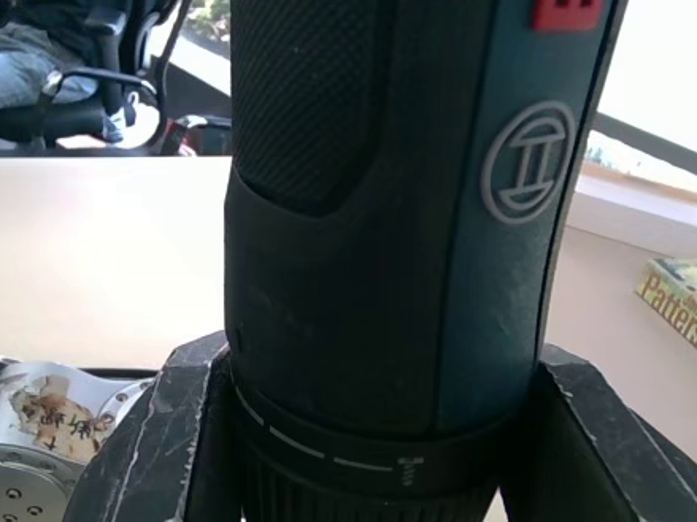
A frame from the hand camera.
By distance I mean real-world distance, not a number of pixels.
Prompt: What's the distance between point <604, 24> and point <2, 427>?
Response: About 0.233 m apart.

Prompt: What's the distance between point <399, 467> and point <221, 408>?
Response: About 0.022 m apart.

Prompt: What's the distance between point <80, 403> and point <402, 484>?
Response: About 0.203 m apart.

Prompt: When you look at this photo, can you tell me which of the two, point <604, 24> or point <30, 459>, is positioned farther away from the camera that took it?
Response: I think point <30, 459>.

